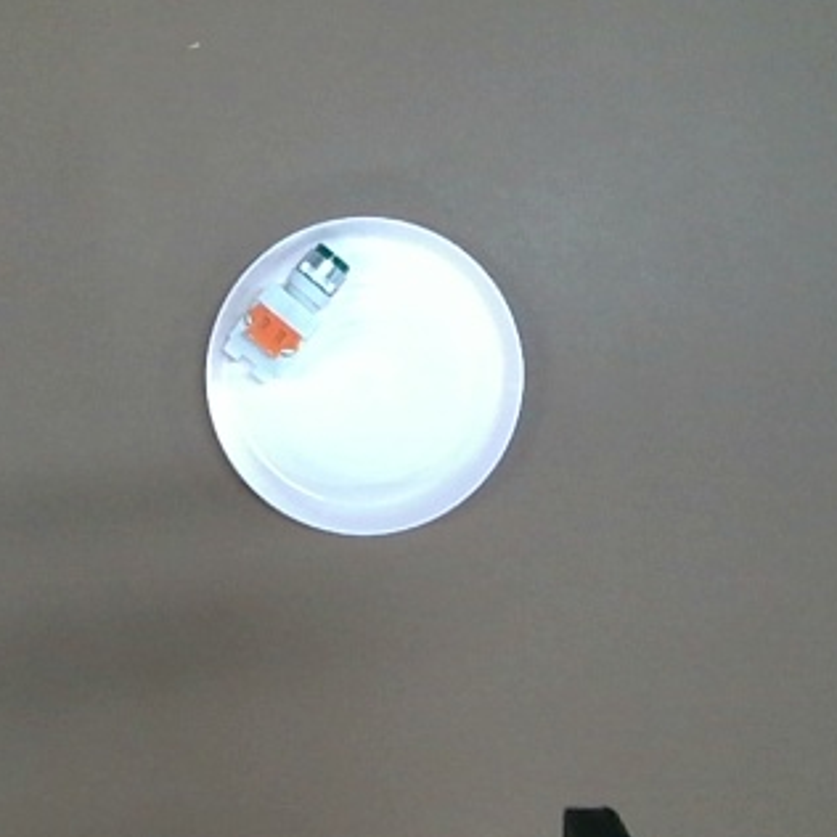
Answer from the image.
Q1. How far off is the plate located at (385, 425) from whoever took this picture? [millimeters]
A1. Roughly 613mm.

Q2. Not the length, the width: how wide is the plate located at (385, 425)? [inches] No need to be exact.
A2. I'd estimate 7in.

